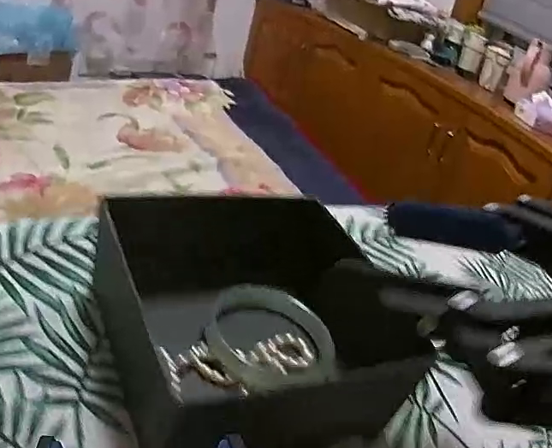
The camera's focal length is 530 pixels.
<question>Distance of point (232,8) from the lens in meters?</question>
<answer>2.22</answer>
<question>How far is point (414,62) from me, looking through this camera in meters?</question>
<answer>1.67</answer>
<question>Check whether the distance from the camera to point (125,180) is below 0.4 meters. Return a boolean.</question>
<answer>false</answer>
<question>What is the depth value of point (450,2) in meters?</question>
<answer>1.93</answer>
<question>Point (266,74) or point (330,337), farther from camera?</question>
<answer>point (266,74)</answer>
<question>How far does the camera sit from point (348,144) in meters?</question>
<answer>1.90</answer>
